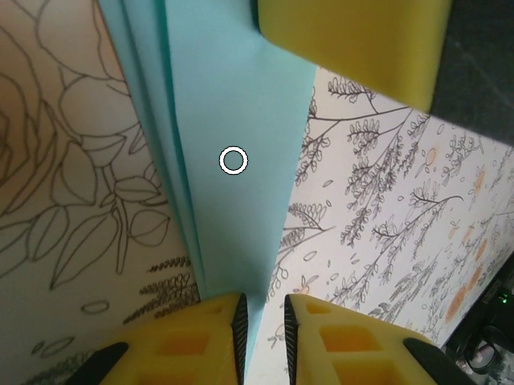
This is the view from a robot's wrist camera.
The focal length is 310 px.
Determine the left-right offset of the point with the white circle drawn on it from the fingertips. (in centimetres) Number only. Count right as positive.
-0.8
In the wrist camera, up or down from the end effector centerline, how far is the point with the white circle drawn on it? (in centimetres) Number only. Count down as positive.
-4.5
